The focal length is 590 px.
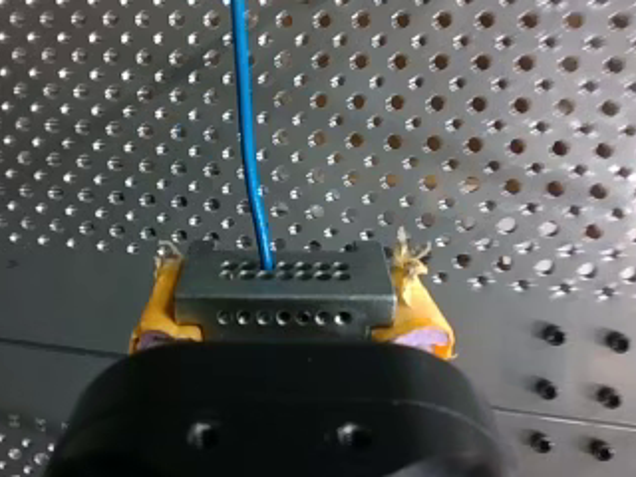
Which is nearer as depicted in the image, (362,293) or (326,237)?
(362,293)

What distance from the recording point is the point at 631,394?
1.040ft

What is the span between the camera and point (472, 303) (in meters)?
0.323

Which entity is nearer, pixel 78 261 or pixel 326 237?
pixel 326 237

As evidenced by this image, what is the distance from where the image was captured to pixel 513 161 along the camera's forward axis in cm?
30.8

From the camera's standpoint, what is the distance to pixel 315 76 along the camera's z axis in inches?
12.46

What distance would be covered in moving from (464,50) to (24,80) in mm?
249

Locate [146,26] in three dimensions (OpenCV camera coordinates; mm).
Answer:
(-96, -118, 328)

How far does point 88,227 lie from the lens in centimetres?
35.8

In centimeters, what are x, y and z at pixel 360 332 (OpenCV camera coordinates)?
(0.8, 1.9, 11.8)

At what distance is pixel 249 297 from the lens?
115 mm

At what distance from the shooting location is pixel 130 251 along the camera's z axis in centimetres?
35.3

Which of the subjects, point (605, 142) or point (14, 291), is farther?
point (14, 291)

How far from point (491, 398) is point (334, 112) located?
0.580ft

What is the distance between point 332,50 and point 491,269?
0.141m

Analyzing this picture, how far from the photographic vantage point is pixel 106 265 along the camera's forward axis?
357 mm

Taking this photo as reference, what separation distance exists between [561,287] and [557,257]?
0.052ft
